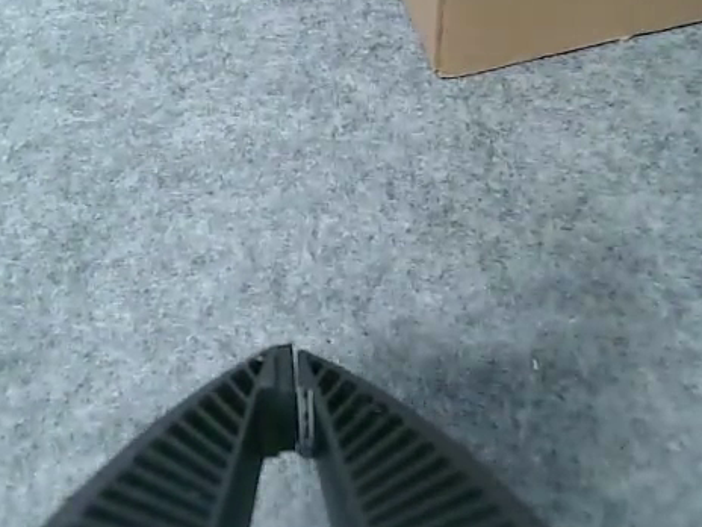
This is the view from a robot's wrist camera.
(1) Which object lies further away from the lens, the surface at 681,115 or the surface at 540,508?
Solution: The surface at 681,115.
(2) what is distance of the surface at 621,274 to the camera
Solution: 198 mm.
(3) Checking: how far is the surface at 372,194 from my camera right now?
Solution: 215 mm.
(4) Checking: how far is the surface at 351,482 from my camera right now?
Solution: 95 mm.
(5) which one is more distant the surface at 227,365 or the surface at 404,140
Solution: The surface at 404,140.
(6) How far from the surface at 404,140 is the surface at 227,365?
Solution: 93 mm.
